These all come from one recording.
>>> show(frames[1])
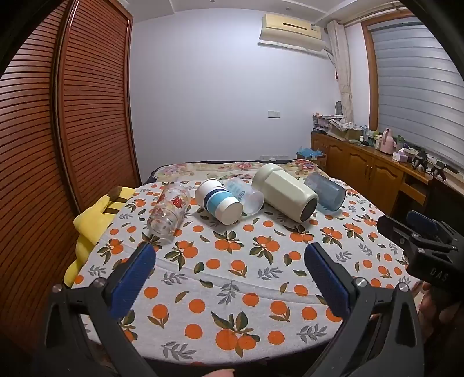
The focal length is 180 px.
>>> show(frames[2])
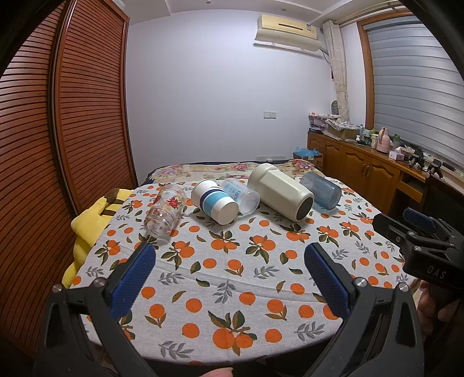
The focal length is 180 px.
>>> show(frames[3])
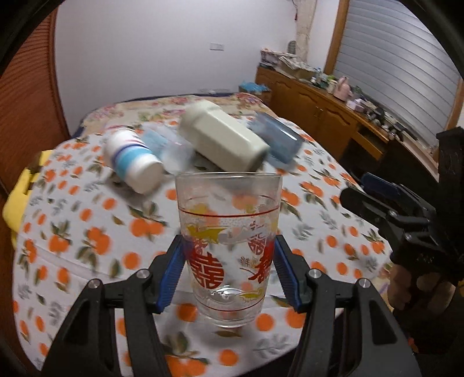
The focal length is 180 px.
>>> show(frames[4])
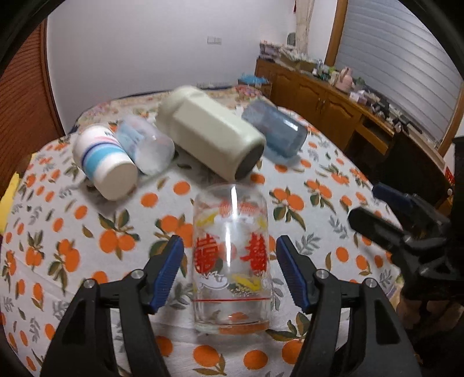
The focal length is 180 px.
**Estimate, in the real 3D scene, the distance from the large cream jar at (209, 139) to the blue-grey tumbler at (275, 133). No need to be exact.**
0.1 metres.

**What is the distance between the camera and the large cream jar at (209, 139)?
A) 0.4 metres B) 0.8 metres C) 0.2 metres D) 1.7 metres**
C

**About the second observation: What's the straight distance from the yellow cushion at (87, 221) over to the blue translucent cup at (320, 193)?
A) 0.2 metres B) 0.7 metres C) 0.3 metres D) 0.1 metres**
B

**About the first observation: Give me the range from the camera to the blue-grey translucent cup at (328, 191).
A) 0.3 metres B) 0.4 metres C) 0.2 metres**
B

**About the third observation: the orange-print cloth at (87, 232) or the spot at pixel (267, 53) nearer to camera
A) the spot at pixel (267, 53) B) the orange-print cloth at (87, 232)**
B

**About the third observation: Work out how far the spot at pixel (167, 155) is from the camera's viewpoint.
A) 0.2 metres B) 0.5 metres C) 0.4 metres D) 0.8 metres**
A

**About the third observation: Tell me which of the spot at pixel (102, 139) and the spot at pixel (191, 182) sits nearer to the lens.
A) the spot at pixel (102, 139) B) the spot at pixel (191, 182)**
B

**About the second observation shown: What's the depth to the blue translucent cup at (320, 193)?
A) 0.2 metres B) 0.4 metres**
B

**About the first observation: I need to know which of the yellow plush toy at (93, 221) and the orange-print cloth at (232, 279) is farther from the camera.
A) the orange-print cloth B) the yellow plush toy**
B

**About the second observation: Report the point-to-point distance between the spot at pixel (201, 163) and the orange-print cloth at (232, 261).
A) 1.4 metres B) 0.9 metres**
A

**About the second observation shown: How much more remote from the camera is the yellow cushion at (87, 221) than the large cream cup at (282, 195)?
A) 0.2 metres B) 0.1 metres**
B

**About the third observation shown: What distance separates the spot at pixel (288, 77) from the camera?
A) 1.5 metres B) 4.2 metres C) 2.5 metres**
A

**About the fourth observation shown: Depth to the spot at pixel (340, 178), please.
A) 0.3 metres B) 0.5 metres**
A

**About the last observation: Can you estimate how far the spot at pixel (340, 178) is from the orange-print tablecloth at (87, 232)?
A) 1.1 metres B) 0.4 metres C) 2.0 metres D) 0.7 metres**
B

